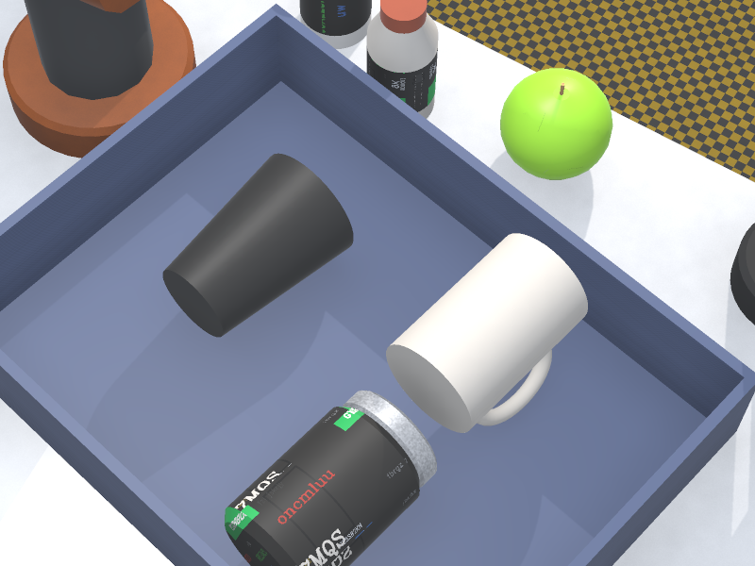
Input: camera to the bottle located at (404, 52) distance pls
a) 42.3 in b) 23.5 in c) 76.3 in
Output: a
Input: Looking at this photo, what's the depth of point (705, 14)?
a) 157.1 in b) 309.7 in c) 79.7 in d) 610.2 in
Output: c
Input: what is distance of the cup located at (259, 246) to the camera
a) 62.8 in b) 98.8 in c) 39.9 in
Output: c
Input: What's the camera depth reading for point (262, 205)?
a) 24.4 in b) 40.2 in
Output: b
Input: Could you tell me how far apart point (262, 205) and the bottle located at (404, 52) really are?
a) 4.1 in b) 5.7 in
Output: b
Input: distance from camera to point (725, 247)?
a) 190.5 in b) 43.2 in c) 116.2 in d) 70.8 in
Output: b
